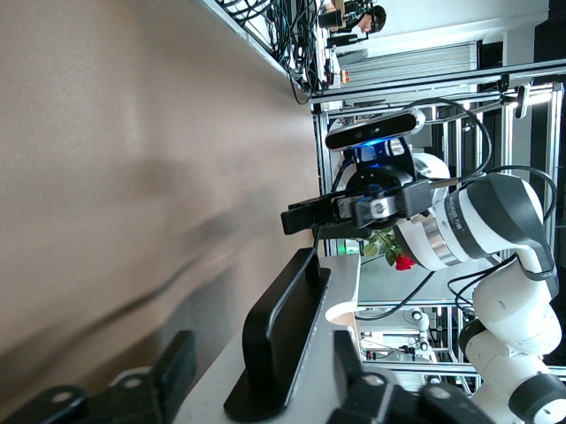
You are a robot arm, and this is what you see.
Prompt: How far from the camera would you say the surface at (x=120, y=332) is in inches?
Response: ~9.9 inches

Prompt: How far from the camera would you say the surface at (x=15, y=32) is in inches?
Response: ~7.4 inches

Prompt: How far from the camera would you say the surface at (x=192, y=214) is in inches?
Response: ~14.6 inches

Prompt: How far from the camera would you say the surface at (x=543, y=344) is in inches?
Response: ~18.1 inches

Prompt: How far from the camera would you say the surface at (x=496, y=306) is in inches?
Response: ~18.3 inches

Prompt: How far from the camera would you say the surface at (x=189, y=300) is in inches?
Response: ~13.9 inches

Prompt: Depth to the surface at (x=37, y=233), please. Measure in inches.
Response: ~7.5 inches

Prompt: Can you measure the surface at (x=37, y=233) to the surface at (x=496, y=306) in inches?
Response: ~20.5 inches

